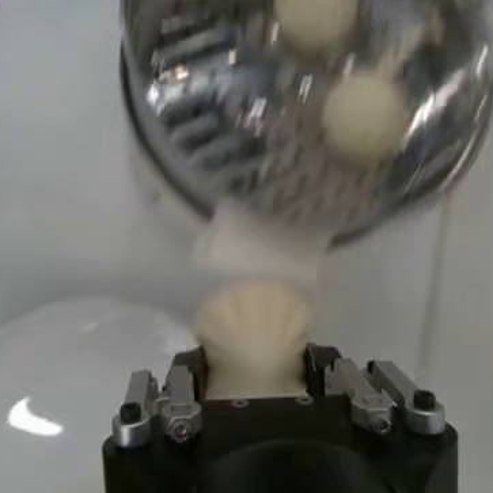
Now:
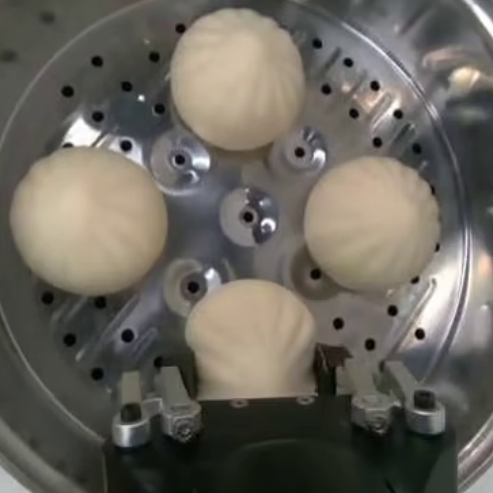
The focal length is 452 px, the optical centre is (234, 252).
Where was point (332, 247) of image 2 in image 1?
[338, 109]
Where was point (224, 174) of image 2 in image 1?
[288, 56]
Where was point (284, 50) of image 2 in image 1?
out of view
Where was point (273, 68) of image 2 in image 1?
out of view
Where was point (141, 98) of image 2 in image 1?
out of view
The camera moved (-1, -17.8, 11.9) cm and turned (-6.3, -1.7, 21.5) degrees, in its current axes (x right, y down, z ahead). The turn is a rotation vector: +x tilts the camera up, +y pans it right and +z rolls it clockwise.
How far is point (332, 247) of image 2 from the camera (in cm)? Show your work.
Match in image 1: (338, 109)
Lens distortion: small
Corrected for the turn = (338, 109) rotated by (6.3, 1.7, -21.5) degrees = (285, 19)
Parallax in y = 19 - 247 = -228 px
Pixels from centre = 19 - 252 = -233 px
Depth = (focal length * move down - pixels from centre * move ahead) / parallax = (452 * (-17.8) - (-233) * 11.9) / (-228) = (-8045.6 - (-2772.7)) / (-228) = -5272.9 / (-228) = 23.1 cm
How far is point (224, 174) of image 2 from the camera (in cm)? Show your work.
Match in image 1: (288, 56)
Lens distortion: small
Corrected for the turn = (288, 56) rotated by (6.3, 1.7, -21.5) degrees = (215, -15)
Parallax in y = -15 - 174 = -189 px
Pixels from centre = -15 - 252 = -267 px
Depth = (focal length * move down - pixels from centre * move ahead) / parallax = (452 * (-17.8) - (-267) * 11.9) / (-189) = (-8045.6 - (-3177.3)) / (-189) = -4868.3 / (-189) = 25.8 cm
